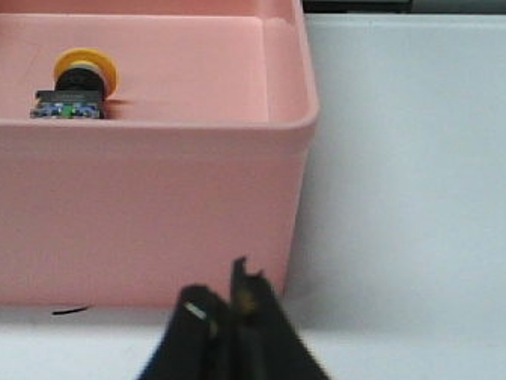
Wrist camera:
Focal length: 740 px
The pink bin at pixel x=24, y=216 would linger in the frame longest under a pan in which direction, right or left?
Left.
Suppose the robot wants the pink bin at pixel x=24, y=216 dead centre in its view. Should it rotate the camera left or right?
Left.
